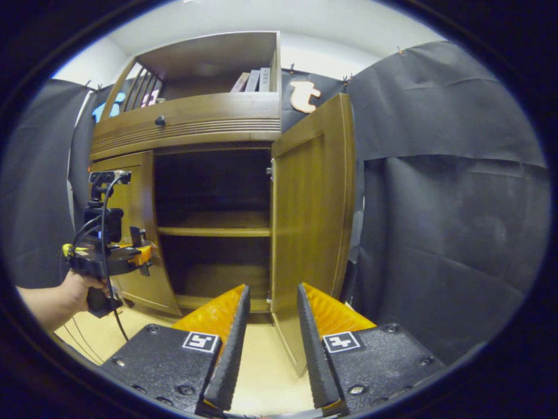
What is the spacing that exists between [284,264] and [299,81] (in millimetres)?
1186

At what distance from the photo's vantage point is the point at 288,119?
90.9 cm

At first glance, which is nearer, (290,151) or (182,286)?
(290,151)

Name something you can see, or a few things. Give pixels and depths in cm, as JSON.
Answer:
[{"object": "drawer knob", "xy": [160, 120], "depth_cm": 30.8}]

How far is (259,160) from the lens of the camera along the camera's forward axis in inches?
26.65

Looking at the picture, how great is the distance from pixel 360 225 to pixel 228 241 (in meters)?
0.800

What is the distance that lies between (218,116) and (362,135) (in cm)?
82.6

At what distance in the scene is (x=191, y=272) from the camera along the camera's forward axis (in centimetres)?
64.7

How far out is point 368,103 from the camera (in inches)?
30.57

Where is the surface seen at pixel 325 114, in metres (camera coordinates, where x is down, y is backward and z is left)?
(-0.097, -0.146, -0.043)

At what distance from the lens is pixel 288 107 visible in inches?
35.38

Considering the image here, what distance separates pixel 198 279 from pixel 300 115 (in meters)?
1.027

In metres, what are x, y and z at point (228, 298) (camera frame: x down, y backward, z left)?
(0.071, -0.114, 0.035)

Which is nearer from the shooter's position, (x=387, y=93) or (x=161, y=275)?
(x=161, y=275)

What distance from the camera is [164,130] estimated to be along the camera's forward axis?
1.068ft

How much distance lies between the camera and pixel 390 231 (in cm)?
74.2

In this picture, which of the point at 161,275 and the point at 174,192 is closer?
the point at 161,275

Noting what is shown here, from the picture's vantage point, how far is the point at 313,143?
179mm
